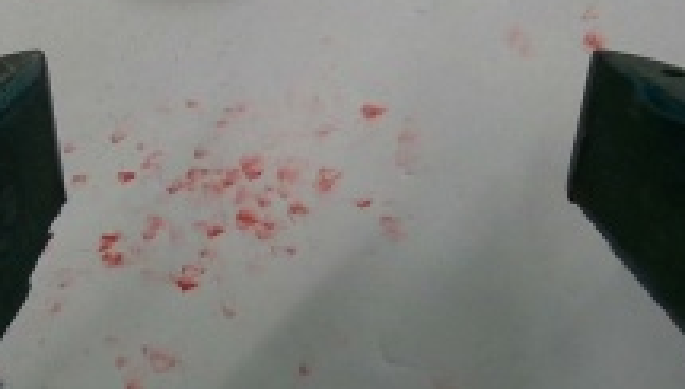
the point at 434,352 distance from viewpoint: 11.8cm
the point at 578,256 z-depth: 12.1cm
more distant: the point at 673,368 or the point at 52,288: the point at 52,288
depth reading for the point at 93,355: 13.0cm
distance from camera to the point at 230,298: 13.0cm
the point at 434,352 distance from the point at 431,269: 1.4cm
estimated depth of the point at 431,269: 12.5cm
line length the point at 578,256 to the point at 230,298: 6.1cm
